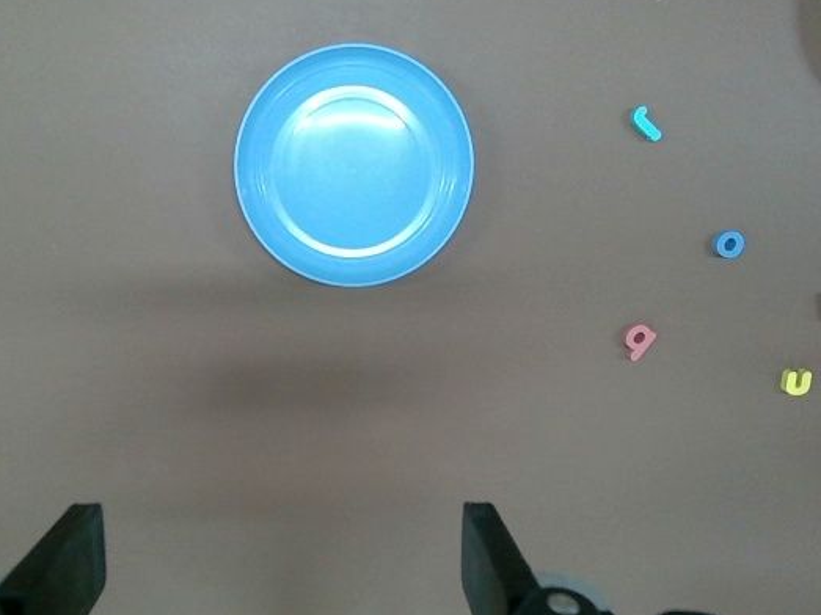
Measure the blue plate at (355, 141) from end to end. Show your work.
Real size ≈ 19.9 cm
Endpoints: (353, 44), (353, 286)
Size in pixels = 286 - 44 = 242 px
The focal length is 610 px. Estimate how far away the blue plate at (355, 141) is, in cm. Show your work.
Distance from the camera = focal length · real size / size in pixels = 610 · 19.9 / 242 = 50.2 cm
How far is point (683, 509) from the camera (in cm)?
60.4
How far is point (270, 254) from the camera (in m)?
0.529
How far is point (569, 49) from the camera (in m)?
0.513
